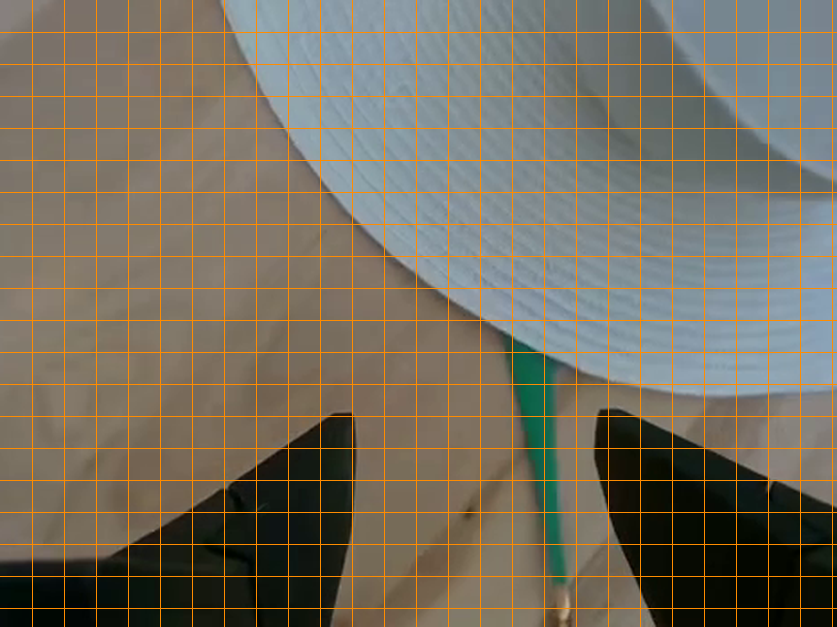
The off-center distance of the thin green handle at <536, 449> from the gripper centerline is 27 mm to the right.
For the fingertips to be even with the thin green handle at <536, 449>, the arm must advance 65 mm.
